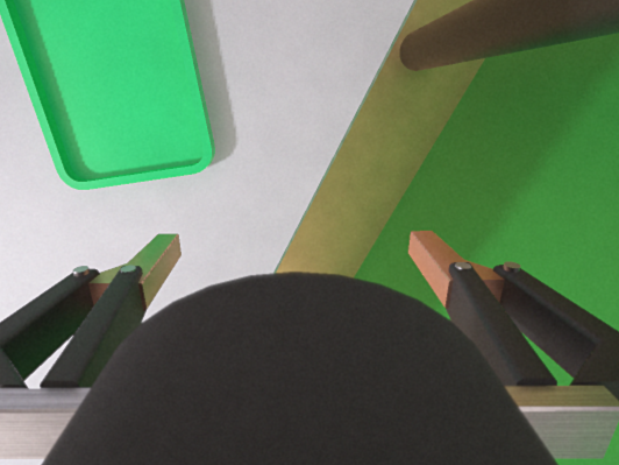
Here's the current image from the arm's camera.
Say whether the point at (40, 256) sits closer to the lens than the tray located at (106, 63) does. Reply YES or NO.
NO
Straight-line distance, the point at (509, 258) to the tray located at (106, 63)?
56.2cm
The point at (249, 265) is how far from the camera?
27.7cm
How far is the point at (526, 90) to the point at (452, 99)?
26.5cm
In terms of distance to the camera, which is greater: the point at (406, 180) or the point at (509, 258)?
the point at (406, 180)
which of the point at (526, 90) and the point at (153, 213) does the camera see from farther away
the point at (526, 90)
